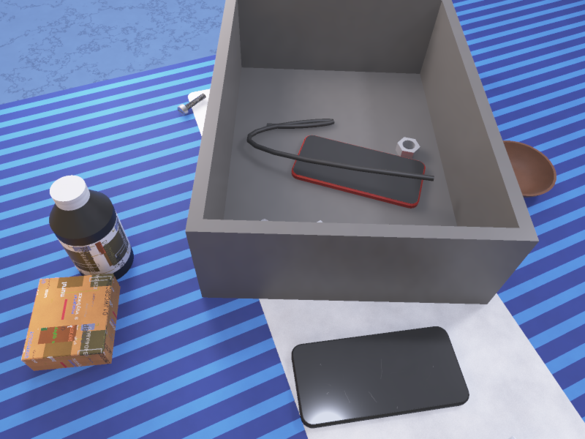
Q: Tell me the distance from the viewpoint to pixel 118,295. Report lengths in cm. Format: JSON
A: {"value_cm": 48.6}
Q: Depth estimate for the nut at 409,145, please. Report lengths in cm. Format: JSON
A: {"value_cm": 62.3}
Q: Assess if the phone at 376,376 is at a larger distance from the camera than pixel 404,121. Format: JSON
A: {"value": false}
Q: is the bottle at 89,228 further away than 30 centimeters from cam
Format: JSON
A: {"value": true}
Q: Depth estimate for pixel 392,219, please. Report lengths in cm. Format: JSON
A: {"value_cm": 55.6}
Q: I want to know how far pixel 346,369 is from the camera. Report lengths in cm. Format: JSON
A: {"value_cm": 44.3}
